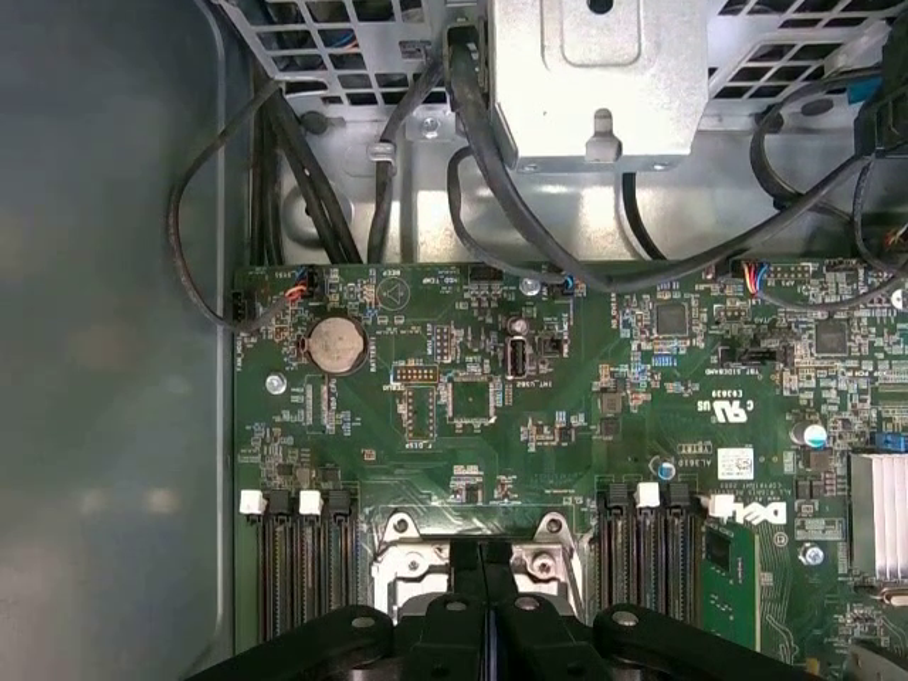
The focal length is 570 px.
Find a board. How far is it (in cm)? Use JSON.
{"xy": [500, 397], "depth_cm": 20.7}
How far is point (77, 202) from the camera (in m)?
0.130
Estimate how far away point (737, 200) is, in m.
0.221
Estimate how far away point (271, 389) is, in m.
0.208
